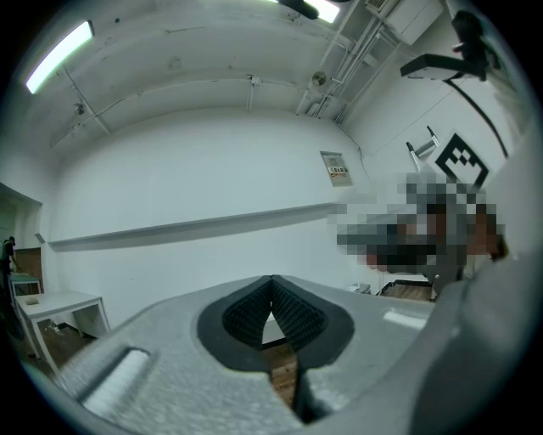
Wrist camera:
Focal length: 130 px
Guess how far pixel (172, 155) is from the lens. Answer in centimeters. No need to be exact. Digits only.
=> 111
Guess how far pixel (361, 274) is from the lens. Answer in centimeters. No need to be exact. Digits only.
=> 144
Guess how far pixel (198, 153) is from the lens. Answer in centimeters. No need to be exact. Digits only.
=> 119
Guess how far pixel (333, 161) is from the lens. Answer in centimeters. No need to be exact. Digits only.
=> 167
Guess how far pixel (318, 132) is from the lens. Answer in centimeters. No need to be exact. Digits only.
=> 174
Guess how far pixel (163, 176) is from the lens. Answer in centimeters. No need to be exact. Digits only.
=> 103
